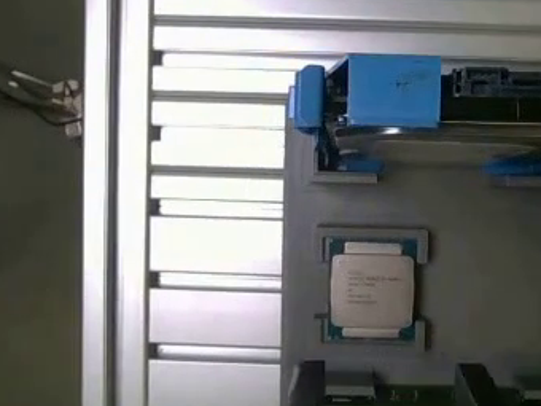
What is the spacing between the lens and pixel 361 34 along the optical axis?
1.083 ft

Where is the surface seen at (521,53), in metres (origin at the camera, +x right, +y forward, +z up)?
(0.132, 0.319, 0.079)

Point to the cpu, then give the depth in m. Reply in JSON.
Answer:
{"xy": [371, 287], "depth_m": 0.315}

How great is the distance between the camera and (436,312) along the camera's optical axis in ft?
1.063

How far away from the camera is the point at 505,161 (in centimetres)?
30.3

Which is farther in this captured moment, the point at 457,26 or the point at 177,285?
the point at 177,285

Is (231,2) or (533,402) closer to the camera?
(533,402)

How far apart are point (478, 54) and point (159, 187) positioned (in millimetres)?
185

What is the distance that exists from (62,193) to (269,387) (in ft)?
3.123

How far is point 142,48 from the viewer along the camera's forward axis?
1.131 ft

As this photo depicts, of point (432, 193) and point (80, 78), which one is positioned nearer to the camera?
point (432, 193)

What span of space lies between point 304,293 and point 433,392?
0.086 metres

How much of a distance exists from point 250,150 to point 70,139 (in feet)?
3.072

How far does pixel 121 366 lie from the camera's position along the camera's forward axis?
360 millimetres

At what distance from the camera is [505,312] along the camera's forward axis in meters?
0.319

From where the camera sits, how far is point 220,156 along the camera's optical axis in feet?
1.126

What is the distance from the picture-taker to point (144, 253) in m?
0.350

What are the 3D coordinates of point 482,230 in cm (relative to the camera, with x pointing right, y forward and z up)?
(11.1, 31.9, -1.4)
